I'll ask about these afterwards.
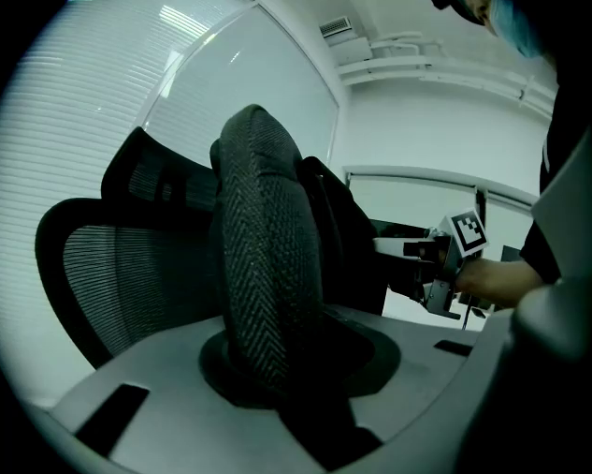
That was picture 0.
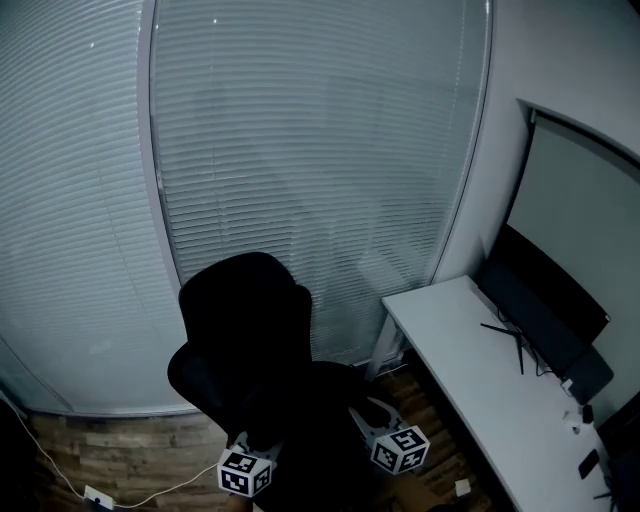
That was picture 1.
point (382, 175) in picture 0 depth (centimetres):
139
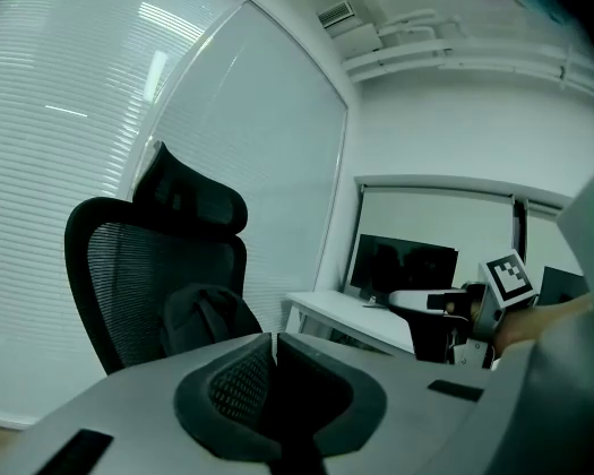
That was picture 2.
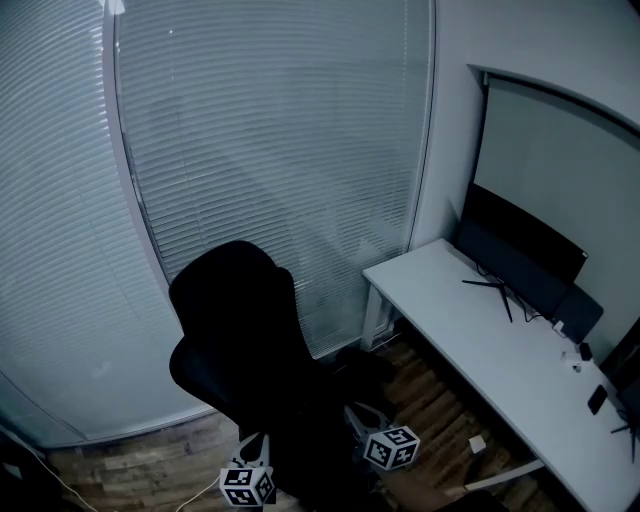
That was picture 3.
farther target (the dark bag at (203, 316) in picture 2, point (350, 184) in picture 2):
point (350, 184) in picture 2
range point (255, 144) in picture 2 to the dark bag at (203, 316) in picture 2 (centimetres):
78
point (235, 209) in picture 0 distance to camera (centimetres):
8
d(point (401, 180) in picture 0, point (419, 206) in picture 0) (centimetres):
35
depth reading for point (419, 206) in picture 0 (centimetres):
116
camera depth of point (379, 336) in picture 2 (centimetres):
64
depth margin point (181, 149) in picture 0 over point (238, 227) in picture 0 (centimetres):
31
